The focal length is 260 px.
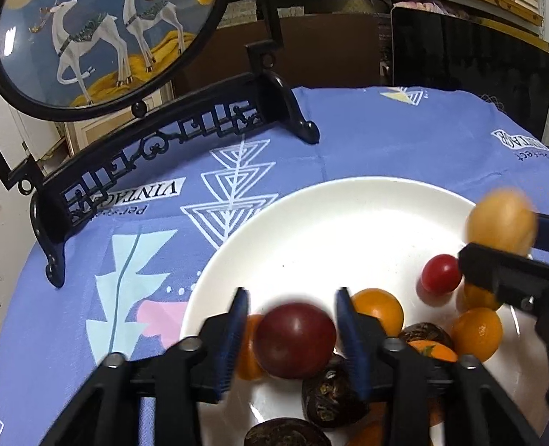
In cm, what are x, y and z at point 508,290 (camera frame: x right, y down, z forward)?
(7.8, 2.2, 5.9)

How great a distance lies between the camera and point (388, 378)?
0.202 ft

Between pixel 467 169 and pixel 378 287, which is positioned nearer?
pixel 378 287

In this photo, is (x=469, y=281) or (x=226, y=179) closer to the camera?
(x=469, y=281)

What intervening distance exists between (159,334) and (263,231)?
0.11 metres

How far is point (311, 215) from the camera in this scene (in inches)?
8.08

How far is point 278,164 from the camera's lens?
304 millimetres

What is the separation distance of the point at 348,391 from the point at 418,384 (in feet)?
0.21

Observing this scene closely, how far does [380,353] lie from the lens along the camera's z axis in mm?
71

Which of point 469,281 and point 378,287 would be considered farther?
point 378,287

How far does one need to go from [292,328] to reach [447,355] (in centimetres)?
6.9

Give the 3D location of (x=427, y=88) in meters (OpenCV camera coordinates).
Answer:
(0.315, -0.286, 0.427)

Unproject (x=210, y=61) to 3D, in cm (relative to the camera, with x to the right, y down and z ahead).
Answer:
(-26.1, -63.2, 86.4)

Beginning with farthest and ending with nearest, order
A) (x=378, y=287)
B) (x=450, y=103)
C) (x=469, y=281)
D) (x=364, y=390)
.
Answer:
(x=450, y=103)
(x=378, y=287)
(x=469, y=281)
(x=364, y=390)

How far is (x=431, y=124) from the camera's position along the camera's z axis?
0.32 meters

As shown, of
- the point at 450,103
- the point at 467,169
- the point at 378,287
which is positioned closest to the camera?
the point at 378,287

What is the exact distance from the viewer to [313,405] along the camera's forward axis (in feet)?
0.35

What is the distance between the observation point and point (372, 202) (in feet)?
0.67

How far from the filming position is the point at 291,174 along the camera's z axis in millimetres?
285

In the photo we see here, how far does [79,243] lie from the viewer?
26.9 centimetres

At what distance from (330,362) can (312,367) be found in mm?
36

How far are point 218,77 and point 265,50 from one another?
741mm

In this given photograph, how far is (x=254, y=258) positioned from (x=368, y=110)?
321 millimetres
